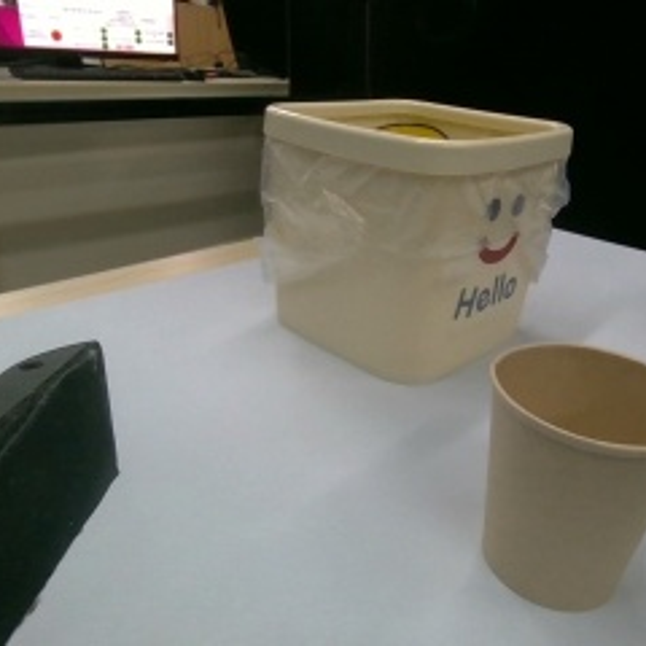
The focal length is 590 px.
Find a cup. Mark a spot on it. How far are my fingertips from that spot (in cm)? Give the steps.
Where the fingertips would meet: at (386, 362), depth ≈ 11.4 cm
Cup: at (588, 407), depth ≈ 24.1 cm
Forward = object depth - fingertip depth = 24.1 - 11.4 = 12.7 cm
Right of the fingertips ≈ 9.5 cm
Down from the fingertips ≈ 2.7 cm
Straight-line distance = sqrt(forward^2 + right^2 + down^2) = sqrt(12.7^2 + 9.5^2 + 2.7^2) = 16.1 cm
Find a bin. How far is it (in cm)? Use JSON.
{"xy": [413, 187], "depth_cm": 30.1}
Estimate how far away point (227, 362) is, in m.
0.370
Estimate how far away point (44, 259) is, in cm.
150.2
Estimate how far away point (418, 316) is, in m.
0.338
